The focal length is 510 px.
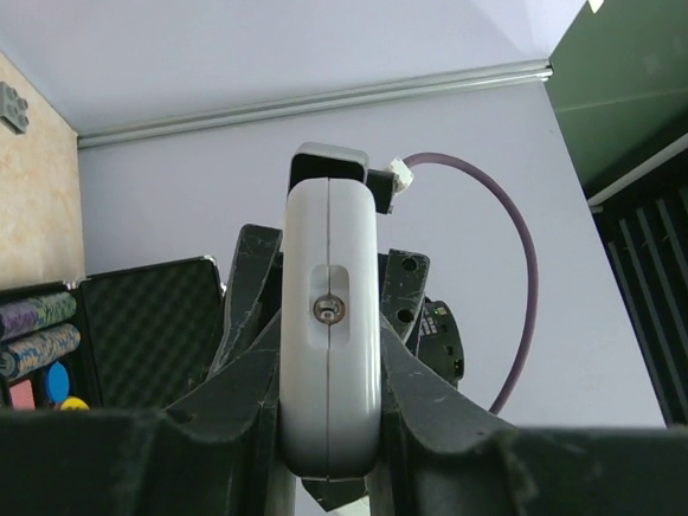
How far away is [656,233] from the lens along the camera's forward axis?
242.0 cm

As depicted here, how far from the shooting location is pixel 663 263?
93.82 inches

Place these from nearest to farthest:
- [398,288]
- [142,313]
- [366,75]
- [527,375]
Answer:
[398,288]
[142,313]
[527,375]
[366,75]

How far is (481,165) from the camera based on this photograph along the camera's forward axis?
3.305 ft

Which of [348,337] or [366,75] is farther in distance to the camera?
[366,75]

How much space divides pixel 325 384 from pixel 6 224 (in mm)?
694

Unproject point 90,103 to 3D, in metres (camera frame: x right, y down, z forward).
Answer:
(-0.447, -0.273, 0.884)

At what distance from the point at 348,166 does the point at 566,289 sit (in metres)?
0.786

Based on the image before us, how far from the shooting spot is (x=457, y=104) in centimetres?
104.0

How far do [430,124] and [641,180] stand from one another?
1.637 metres

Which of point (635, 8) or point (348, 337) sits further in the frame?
point (635, 8)

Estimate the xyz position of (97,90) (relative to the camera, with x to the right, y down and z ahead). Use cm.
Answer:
(-42.1, -28.6, 85.6)

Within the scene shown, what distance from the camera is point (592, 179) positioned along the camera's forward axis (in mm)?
2399

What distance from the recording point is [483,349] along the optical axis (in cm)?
90.8

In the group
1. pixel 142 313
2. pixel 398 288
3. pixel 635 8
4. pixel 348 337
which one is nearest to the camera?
pixel 348 337

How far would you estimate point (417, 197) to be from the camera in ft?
3.235

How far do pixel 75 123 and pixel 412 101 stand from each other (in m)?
0.651

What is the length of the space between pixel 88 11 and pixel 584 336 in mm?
948

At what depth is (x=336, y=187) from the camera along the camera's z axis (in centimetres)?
9.9

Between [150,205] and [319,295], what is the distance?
942 mm

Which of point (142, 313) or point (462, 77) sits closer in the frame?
point (142, 313)

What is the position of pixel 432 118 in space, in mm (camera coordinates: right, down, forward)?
(177, -279, 1029)

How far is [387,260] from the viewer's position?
256 millimetres
